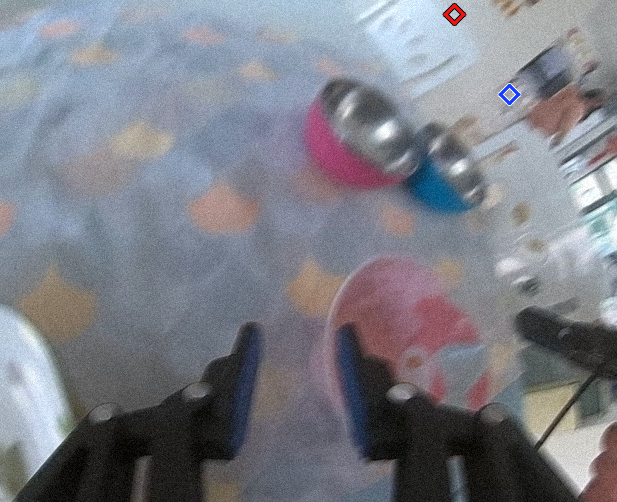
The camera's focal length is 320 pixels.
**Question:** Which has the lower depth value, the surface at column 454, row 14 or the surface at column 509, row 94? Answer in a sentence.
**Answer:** The surface at column 454, row 14 is closest.

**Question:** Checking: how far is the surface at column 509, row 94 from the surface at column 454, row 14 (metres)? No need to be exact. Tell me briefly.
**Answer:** Somewhere around 3.56 meters.

